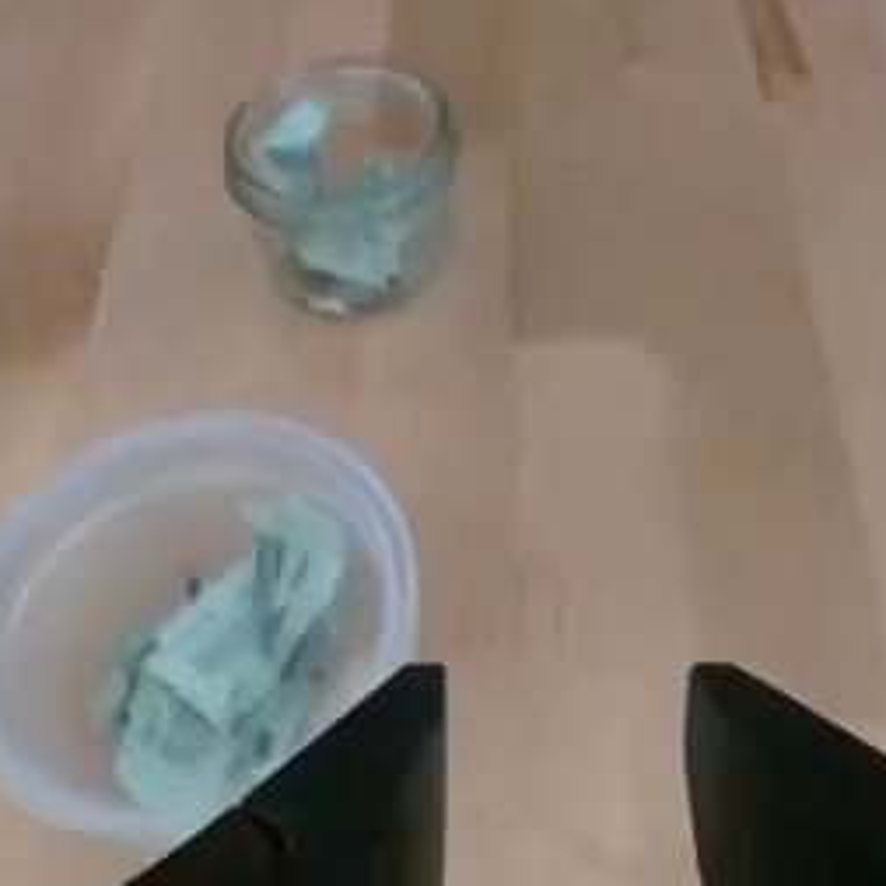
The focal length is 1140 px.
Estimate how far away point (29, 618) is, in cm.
27.0
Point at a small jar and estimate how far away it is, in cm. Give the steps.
Position in the image: (337, 141)
Endpoints: (301, 72), (411, 291)
Size in pixels = sqrt((411 - 301)^2 + (291 - 72)^2) = 245 px
Actual size: about 7.8 cm
Depth = focal length * actual size / size in pixels = 1140 * 7.8 / 245 = 36.3 cm
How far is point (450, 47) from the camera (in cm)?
45.0
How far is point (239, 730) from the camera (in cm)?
28.1
